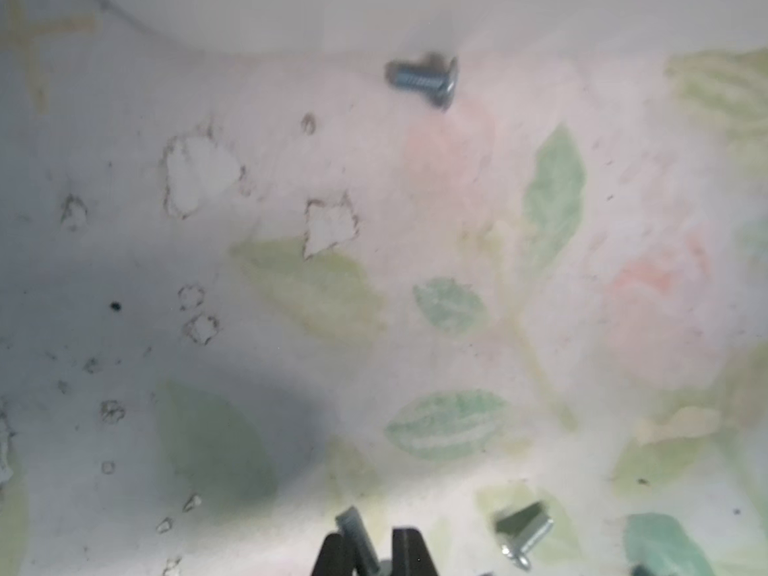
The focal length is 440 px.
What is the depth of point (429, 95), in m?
0.117
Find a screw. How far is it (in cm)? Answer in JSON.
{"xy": [434, 80], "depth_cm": 11.6}
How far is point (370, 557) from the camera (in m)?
0.097
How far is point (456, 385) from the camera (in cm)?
12.8
